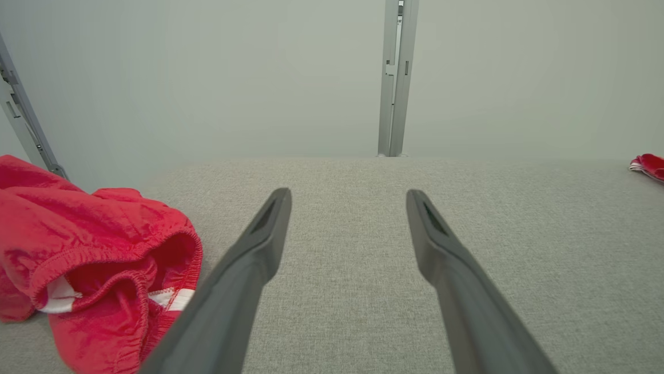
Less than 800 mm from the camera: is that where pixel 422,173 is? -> Yes.
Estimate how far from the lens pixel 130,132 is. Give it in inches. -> 32.1
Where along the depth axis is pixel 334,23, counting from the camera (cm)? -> 67.9
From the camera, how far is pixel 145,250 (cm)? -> 23.7
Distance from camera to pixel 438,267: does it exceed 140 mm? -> No.
